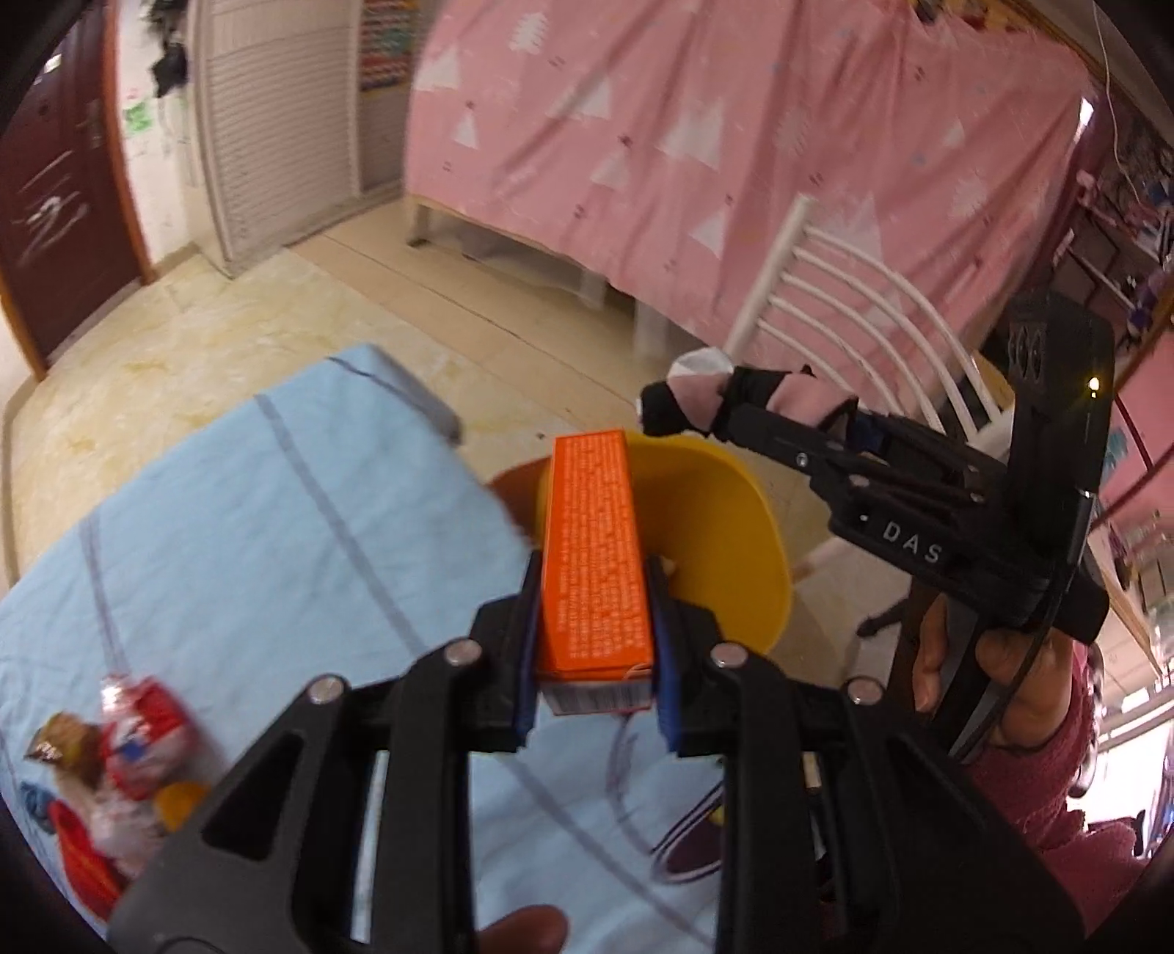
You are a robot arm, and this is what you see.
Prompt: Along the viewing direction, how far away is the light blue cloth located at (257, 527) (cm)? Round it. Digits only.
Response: 18

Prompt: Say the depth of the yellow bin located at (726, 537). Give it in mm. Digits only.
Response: 448

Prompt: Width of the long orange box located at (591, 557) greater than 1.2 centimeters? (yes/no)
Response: Yes

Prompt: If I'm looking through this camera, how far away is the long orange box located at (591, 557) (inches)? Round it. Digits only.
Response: 4

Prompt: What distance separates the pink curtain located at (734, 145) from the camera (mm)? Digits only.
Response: 927

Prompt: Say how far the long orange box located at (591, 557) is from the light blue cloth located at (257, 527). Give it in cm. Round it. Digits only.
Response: 19

